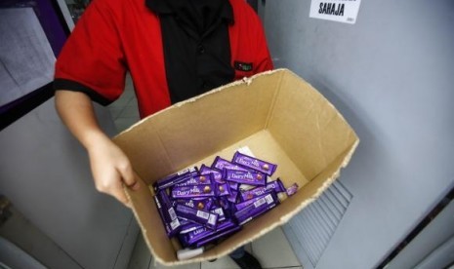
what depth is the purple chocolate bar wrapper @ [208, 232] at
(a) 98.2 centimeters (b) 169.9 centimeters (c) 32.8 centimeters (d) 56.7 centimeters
d
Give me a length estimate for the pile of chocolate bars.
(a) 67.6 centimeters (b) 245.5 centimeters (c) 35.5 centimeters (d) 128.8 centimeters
c
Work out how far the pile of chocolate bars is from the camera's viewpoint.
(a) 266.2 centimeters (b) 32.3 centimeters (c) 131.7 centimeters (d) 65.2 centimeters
d
